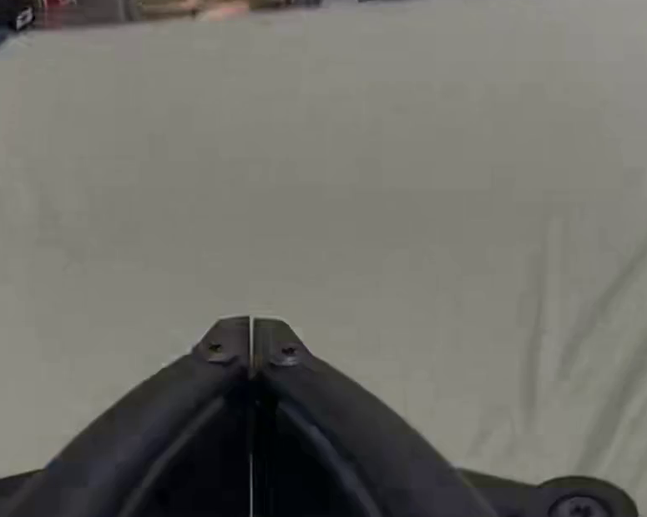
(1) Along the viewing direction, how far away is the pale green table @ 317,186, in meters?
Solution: 0.475 m
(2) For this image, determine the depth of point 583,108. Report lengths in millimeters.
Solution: 525 mm
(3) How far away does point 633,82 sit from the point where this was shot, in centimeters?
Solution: 55.1 cm
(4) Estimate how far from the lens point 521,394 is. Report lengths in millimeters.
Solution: 310 mm
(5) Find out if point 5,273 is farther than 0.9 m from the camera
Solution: no
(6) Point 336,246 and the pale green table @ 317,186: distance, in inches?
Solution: 3.3 in
